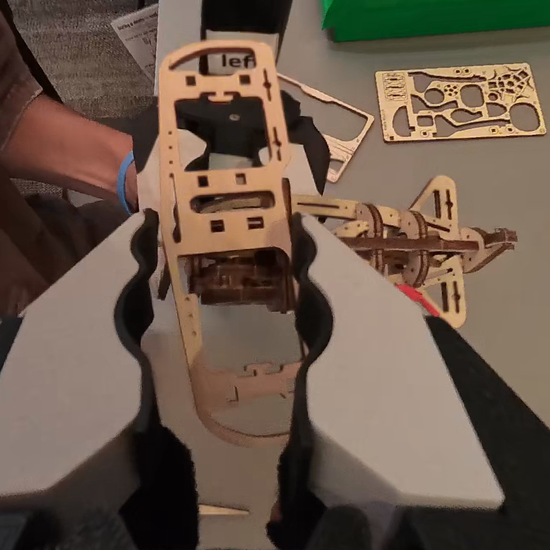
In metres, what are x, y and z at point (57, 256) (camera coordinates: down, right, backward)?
(-0.019, -0.233, -0.481)

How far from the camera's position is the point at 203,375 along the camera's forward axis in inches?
5.58

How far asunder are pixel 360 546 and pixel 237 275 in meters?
0.100

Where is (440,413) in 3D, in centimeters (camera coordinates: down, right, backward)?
(2.1, 2.5, -7.7)

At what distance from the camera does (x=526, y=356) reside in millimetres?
456

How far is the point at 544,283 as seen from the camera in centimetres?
47.6

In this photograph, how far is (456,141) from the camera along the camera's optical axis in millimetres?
519

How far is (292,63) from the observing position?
54.3 centimetres

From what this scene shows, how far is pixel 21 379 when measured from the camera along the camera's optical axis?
0.076 meters

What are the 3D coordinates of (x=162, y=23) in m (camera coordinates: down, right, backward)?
(-0.305, -0.140, -0.558)

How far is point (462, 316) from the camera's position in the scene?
0.188 meters

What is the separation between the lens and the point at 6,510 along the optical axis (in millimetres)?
59

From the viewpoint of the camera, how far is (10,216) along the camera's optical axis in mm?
405
